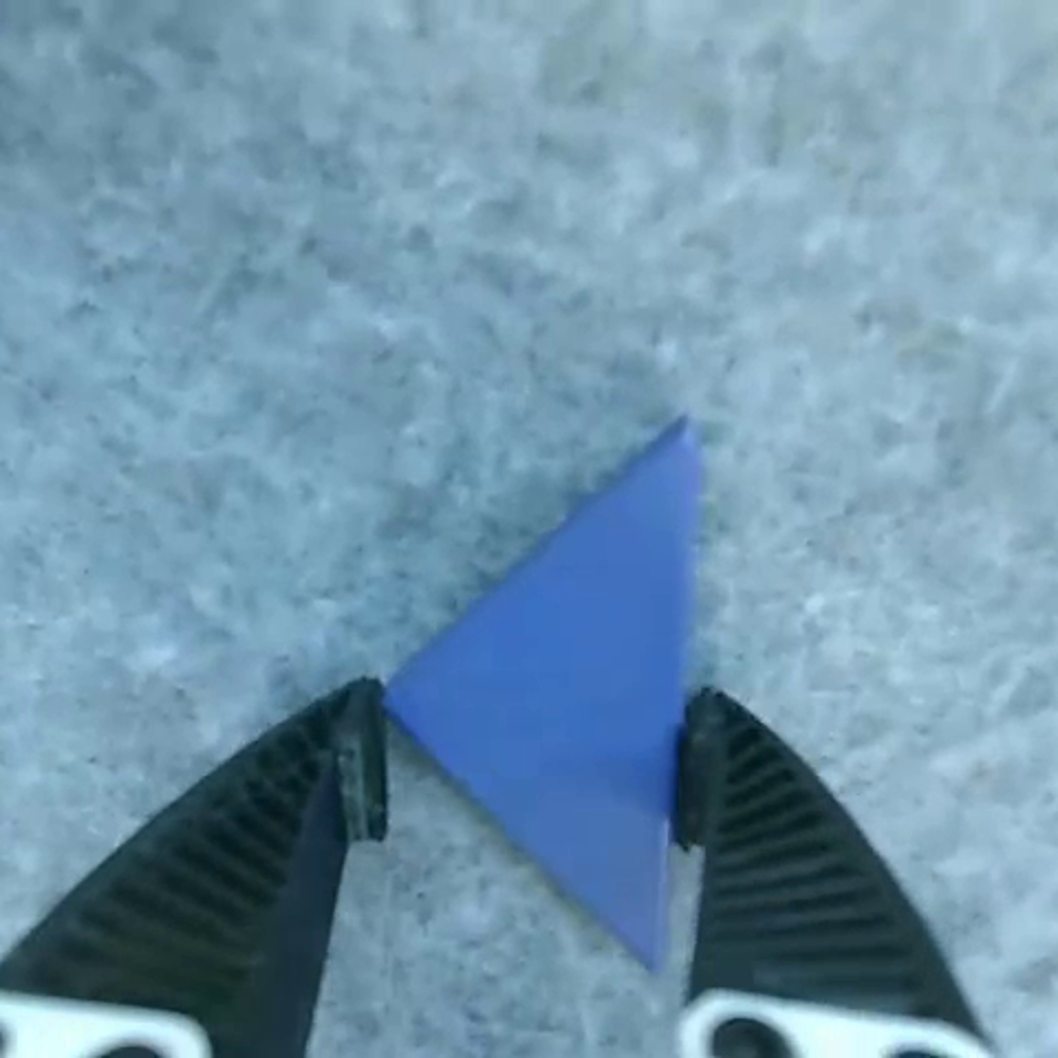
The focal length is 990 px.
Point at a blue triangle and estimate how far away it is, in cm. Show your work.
Position in the image: (547, 699)
Edge pixels: (398, 672), (684, 695)
Span in the image = √((684 − 398)² + (695 − 672)²) = 287 px
True span ≈ 3.3 cm
Depth = focal length × true span ÷ span in the image = 990 × 3.3 ÷ 287 = 11.4 cm
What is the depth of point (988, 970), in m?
0.124
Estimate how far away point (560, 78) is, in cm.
10.3
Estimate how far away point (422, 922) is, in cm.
12.9
